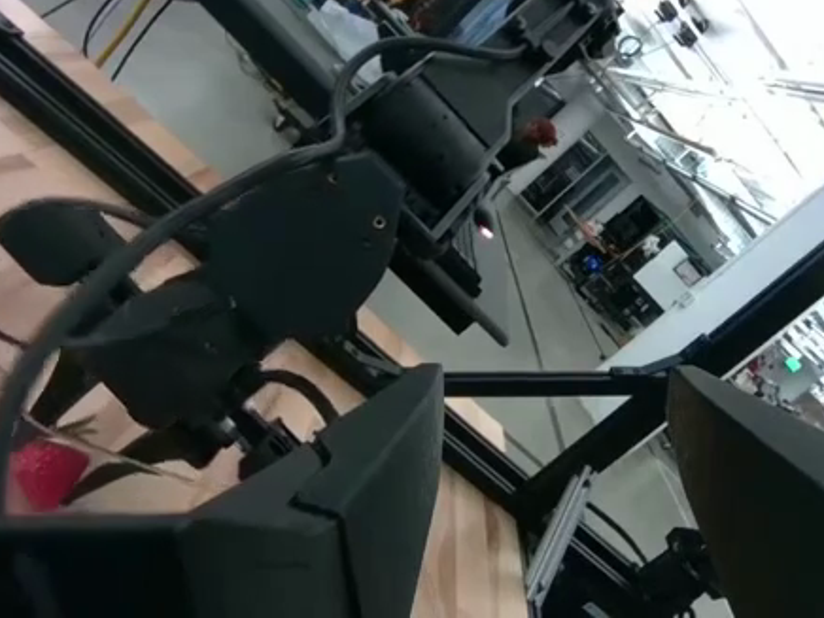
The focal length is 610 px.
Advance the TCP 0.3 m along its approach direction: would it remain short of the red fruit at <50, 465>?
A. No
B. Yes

A.

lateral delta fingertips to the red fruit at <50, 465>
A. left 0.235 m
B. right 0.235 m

A.

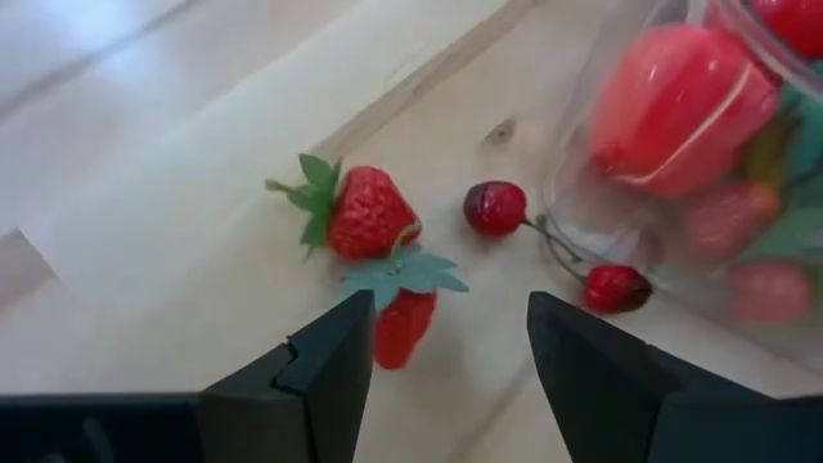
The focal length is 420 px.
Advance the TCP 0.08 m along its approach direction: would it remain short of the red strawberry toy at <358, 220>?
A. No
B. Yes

A.

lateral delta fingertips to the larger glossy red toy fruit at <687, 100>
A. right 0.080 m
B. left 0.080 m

A.

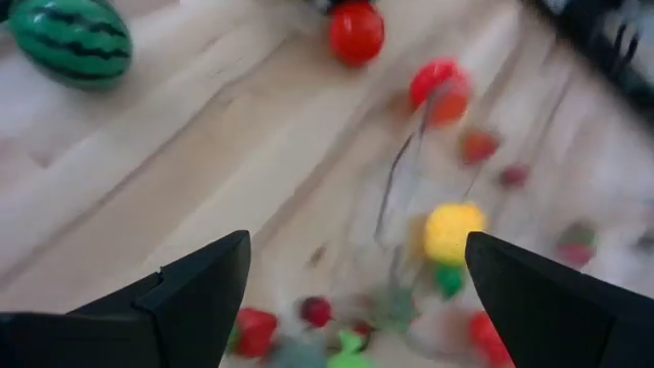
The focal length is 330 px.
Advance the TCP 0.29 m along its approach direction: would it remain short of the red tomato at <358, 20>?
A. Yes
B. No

B.

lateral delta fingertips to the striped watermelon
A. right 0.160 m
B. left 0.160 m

B.

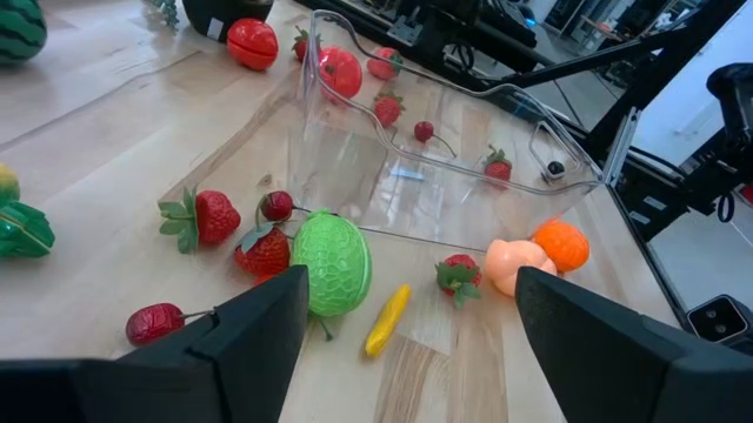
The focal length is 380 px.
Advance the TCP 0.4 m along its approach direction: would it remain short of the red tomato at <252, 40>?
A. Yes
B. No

B.

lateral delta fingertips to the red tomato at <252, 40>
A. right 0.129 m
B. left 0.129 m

B.

